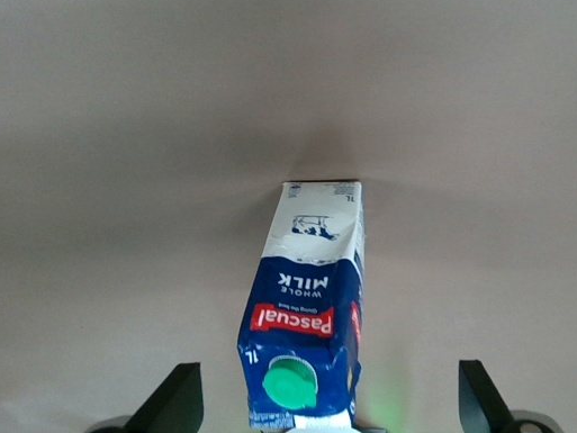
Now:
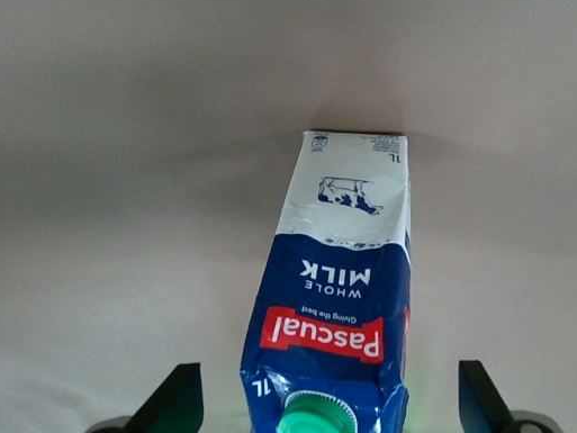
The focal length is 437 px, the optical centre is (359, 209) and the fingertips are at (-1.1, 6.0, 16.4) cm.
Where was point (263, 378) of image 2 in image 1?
[253, 350]
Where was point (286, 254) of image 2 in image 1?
[268, 270]
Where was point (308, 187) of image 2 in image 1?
[285, 223]
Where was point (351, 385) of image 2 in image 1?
[311, 350]
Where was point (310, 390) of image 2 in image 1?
[284, 355]
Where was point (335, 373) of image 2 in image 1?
[300, 343]
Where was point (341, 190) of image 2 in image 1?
[308, 224]
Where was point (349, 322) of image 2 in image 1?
[311, 312]
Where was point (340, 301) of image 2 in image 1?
[306, 299]
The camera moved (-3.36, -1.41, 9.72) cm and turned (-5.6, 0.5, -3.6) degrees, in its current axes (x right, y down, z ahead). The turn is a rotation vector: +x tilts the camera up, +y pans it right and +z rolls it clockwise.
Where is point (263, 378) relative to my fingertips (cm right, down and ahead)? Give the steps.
Same point in image 1: (253, 350)
Lens distortion: small
With the camera's turn undone = (253, 350) rotated by (5.6, -0.5, 3.6) degrees = (245, 298)
Parallax in y = 298 - 378 = -80 px
Pixels from centre = 298 - 209 = 89 px
Depth = (focal length * move down - pixels from centre * move ahead) / parallax = (437 * (-1.41) - 89 * 9.72) / (-80) = (-616.17 - 865.08) / (-80) = -1481.25 / (-80) = 18.5 cm
Right of the camera = (x - centre x) * depth / focal length = (263 - 359) * 18.5 / 437 = -4.1 cm
Down from the camera = (y - centre y) * depth / focal length = (378 - 209) * 18.5 / 437 = 7.2 cm
From the fingertips = (right, down, depth) - fingertips = (-4.1, 7.2, 18.5) - (-1.1, 6.0, 16.4) = (-3.0, 1.2, 2.1) cm
Would closing now pinch that exact spot? no
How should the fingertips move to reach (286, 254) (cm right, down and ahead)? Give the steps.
Same point in image 1: (268, 270)
Lens distortion: small
With the camera's turn undone = (268, 270) rotated by (5.6, -0.5, 3.6) degrees = (262, 221)
Parallax in y = 221 - 254 = -33 px
Pixels from centre = 221 - 209 = 12 px
Depth = (focal length * move down - pixels from centre * move ahead) / parallax = (437 * (-1.41) - 12 * 9.72) / (-33) = (-616.17 - 116.64) / (-33) = -732.81 / (-33) = 22.2 cm
Right of the camera = (x - centre x) * depth / focal length = (286 - 359) * 22.2 / 437 = -3.7 cm
Down from the camera = (y - centre y) * depth / focal length = (254 - 209) * 22.2 / 437 = 2.3 cm
From the fingertips = (right, down, depth) - fingertips = (-3.7, 2.3, 22.2) - (-1.1, 6.0, 16.4) = (-2.6, -3.7, 5.8) cm
Would closing now pinch that exact spot? no
